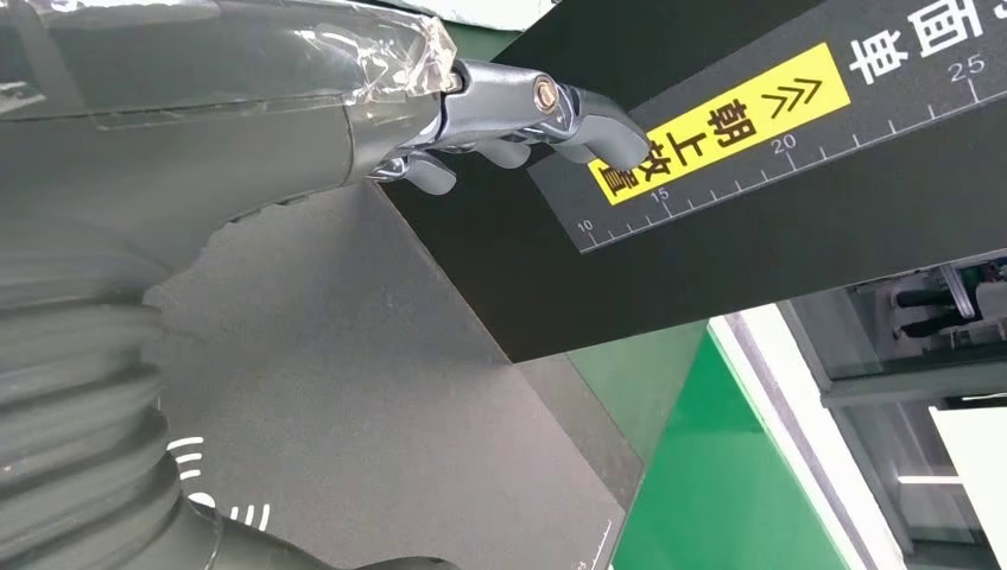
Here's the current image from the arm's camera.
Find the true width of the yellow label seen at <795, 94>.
1.8 cm.
